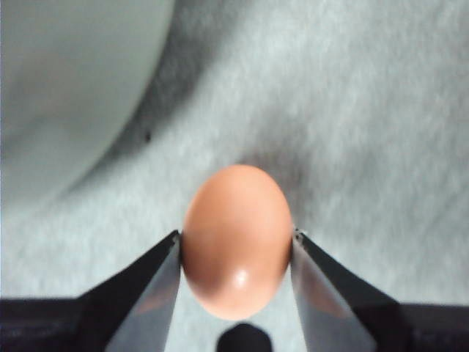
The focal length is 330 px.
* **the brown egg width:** 4.0 centimeters
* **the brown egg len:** 5.6 centimeters
